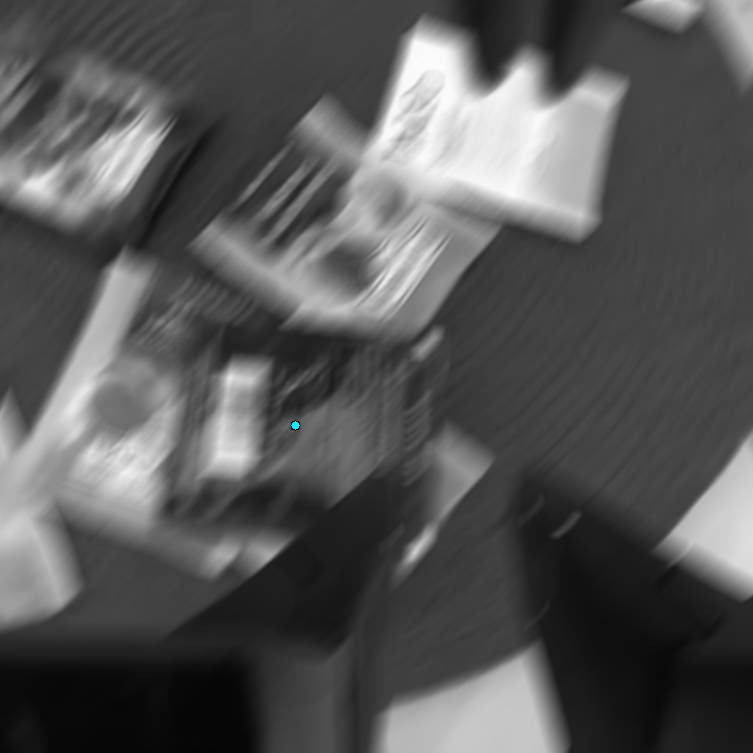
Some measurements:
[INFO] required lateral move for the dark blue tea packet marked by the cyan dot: Left.
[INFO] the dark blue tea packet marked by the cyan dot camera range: 20.2 centimeters.
